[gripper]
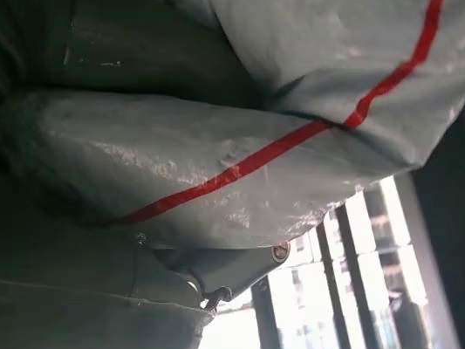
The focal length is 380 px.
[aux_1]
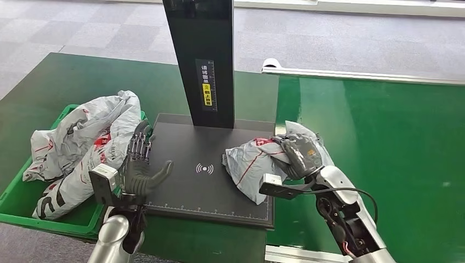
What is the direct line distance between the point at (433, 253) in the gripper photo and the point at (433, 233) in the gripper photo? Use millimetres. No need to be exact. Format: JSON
{"result_mm": 13}
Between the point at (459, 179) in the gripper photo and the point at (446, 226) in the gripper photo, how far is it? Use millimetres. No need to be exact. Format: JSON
{"result_mm": 34}
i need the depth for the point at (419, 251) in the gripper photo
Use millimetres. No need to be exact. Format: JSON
{"result_mm": 247}
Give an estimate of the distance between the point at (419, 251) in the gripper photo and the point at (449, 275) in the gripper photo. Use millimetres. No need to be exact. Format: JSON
{"result_mm": 23}
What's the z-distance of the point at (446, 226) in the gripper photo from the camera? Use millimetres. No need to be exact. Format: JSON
{"result_mm": 244}
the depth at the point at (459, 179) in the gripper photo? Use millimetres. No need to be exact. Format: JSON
{"result_mm": 249}
